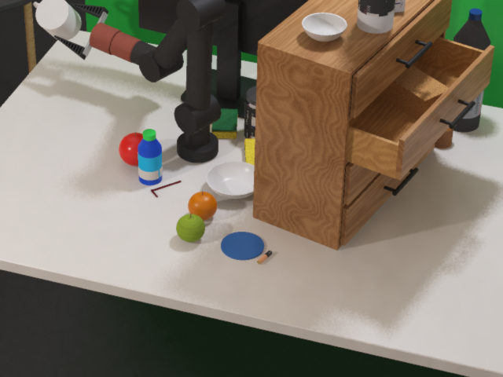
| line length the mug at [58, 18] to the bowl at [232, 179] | 0.62m |
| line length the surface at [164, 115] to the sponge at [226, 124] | 0.17m |
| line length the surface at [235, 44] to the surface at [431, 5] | 0.57m |
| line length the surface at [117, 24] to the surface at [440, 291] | 1.41m |
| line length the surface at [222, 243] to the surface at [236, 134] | 0.41m |
